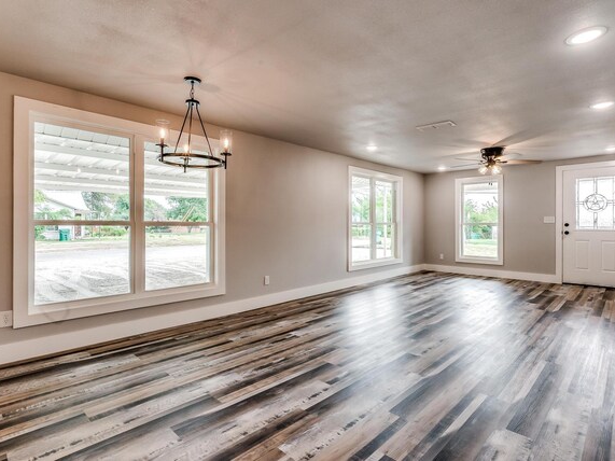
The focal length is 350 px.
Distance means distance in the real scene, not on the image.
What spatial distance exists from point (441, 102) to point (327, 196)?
277cm

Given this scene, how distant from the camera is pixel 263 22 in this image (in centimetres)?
217

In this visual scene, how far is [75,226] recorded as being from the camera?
3476 millimetres

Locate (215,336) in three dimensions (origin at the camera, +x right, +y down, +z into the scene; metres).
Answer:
(-0.95, 1.11, 3.65)

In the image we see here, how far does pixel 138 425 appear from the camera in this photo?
2.07 m

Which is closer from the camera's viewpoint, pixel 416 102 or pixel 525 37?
pixel 525 37

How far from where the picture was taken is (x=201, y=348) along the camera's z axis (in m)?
3.30

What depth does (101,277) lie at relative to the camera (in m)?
3.64

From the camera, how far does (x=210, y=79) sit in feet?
9.97

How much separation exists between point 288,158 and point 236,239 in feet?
5.01

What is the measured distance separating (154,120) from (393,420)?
3739mm

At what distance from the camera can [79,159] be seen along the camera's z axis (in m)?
3.49

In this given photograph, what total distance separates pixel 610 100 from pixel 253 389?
4251 mm

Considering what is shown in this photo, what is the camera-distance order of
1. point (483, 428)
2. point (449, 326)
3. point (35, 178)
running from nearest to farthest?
point (483, 428)
point (35, 178)
point (449, 326)

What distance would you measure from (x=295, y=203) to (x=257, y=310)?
1.74 metres

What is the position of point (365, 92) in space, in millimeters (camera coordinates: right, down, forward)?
(555, -1315, 3264)

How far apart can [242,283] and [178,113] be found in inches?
89.1

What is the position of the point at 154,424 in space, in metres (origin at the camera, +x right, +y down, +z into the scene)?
(-0.90, 1.15, 2.07)

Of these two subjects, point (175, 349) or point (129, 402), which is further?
point (175, 349)

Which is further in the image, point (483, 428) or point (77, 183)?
point (77, 183)

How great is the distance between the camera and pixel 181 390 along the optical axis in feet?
8.16

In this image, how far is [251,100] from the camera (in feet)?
11.7

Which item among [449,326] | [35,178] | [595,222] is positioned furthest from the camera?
[595,222]
